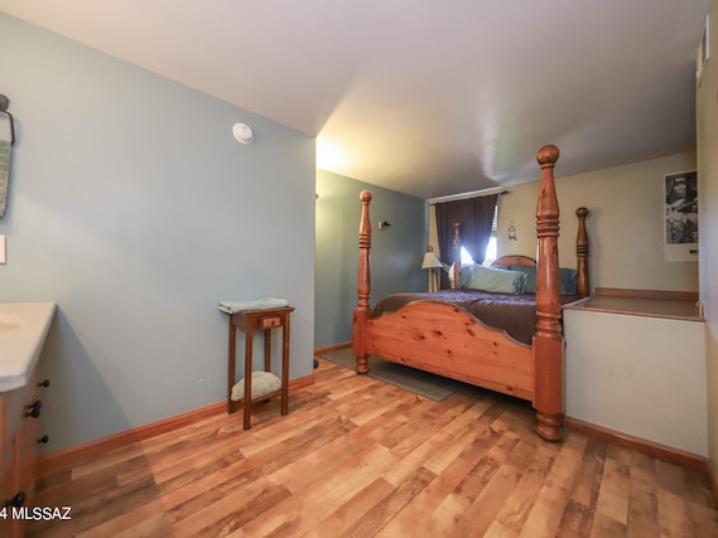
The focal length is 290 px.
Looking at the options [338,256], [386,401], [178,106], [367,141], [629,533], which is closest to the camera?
[629,533]

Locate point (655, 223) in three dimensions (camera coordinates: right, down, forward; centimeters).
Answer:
(293, -45, 284)

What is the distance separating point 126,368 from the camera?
64.3 inches

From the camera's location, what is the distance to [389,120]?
2208 millimetres

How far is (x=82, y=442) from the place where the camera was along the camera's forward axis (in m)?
1.51

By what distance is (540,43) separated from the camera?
143cm

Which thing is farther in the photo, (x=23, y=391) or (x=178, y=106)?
(x=178, y=106)

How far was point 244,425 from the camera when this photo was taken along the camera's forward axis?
1.78m

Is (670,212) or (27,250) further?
(670,212)

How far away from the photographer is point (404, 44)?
1455 mm

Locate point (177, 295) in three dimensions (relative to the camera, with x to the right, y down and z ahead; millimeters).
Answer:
(-1091, 159, 1791)

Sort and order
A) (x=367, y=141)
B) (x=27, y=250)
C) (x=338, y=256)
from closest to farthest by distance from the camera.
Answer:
(x=27, y=250) < (x=367, y=141) < (x=338, y=256)

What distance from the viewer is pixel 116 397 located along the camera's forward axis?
1.61 m

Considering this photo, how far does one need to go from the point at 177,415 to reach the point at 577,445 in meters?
2.33

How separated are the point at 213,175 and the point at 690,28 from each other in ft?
8.48

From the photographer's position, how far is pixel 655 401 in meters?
1.53

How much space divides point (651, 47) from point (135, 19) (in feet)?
8.11

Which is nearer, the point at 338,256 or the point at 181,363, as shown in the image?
the point at 181,363

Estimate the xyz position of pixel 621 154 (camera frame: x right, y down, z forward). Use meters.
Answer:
(2.49, -1.09, 2.72)

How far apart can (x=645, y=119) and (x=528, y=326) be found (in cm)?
180

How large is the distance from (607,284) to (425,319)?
2.30 meters

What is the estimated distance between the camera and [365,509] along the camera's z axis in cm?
119

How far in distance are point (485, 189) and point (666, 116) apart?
6.55ft
